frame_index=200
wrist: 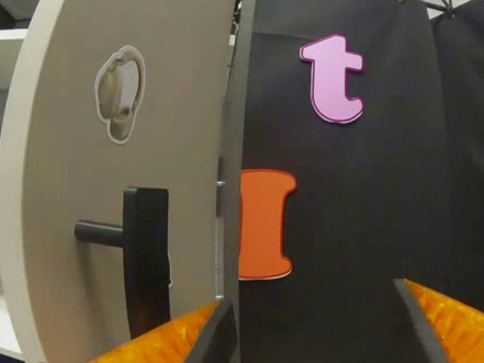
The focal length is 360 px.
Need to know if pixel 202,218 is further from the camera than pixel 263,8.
No
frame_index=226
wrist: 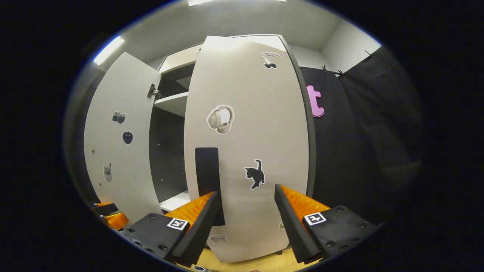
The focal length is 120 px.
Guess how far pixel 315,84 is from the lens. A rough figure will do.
0.76 metres
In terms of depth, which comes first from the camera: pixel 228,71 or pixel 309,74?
Pixel 228,71
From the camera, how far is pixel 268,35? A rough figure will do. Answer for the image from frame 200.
0.91 metres
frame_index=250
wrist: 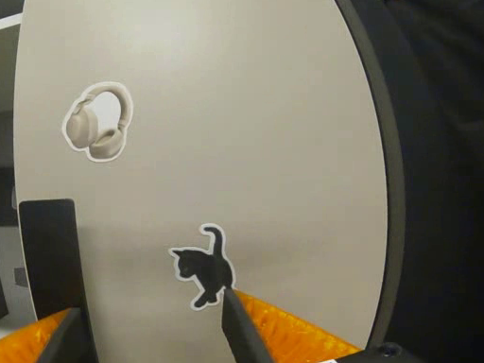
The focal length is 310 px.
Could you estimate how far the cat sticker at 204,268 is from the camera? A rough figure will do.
0.17 metres
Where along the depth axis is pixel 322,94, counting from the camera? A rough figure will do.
0.19 metres
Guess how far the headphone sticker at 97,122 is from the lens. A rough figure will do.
0.16 metres
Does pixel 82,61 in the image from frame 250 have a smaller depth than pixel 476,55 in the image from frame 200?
Yes
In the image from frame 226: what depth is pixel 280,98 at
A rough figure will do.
0.24 metres
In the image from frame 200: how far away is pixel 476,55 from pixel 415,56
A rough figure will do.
0.20 metres
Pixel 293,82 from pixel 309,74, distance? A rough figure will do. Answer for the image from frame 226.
0.83 metres
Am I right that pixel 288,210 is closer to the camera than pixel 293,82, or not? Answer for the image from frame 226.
Yes
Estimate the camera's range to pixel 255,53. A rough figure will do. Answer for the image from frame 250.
0.18 metres
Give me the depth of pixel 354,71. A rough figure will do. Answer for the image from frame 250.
0.20 metres
